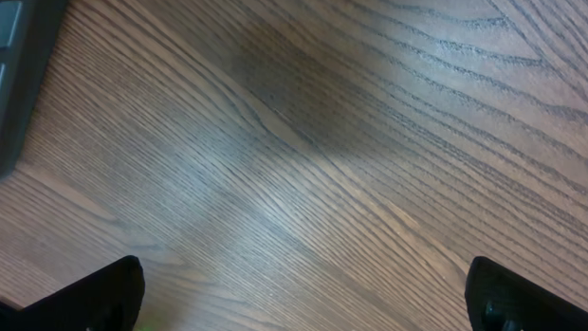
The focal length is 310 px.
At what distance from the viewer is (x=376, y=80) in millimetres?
182

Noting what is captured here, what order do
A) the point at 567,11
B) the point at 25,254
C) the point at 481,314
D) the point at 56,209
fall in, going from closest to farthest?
the point at 481,314 < the point at 567,11 < the point at 56,209 < the point at 25,254

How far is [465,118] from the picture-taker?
0.184 meters

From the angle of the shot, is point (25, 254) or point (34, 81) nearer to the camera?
point (34, 81)

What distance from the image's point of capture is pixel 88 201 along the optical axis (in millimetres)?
255

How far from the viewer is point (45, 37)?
7.27 inches

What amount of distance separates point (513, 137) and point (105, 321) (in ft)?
0.719

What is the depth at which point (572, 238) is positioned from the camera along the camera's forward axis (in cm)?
20.8

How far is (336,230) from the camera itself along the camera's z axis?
233 mm

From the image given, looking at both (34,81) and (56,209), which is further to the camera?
(56,209)

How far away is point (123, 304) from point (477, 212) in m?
0.214

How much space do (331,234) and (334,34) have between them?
0.141 m

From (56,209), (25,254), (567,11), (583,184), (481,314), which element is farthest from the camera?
(25,254)

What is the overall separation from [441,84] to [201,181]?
0.174 m

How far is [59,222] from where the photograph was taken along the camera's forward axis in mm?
271

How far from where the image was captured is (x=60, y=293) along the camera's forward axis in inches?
2.80

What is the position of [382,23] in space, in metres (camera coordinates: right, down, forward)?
(0.049, -0.079, 0.168)

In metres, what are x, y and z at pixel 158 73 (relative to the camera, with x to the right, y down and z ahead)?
(-0.087, -0.059, 0.199)

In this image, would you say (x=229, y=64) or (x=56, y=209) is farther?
(x=56, y=209)

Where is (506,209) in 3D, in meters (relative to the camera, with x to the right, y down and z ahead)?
(0.145, 0.030, 0.206)

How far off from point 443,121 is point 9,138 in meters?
0.294

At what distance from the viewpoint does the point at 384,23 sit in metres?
0.168

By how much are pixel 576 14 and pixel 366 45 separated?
0.105 meters
